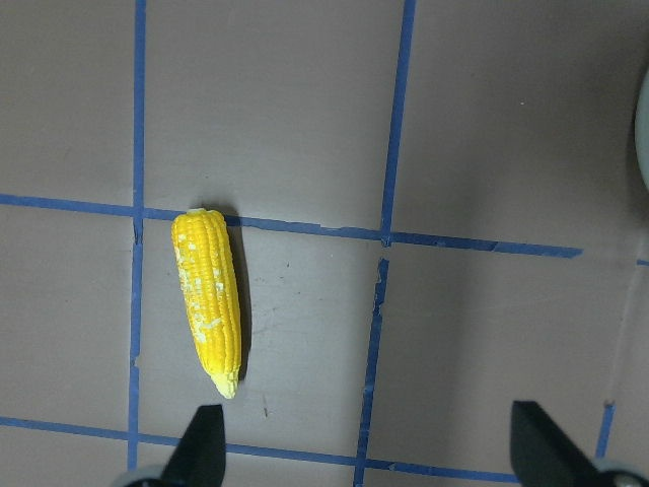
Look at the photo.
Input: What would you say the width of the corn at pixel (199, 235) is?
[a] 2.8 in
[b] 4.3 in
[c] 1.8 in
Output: c
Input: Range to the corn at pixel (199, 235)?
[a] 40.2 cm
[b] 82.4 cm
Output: a
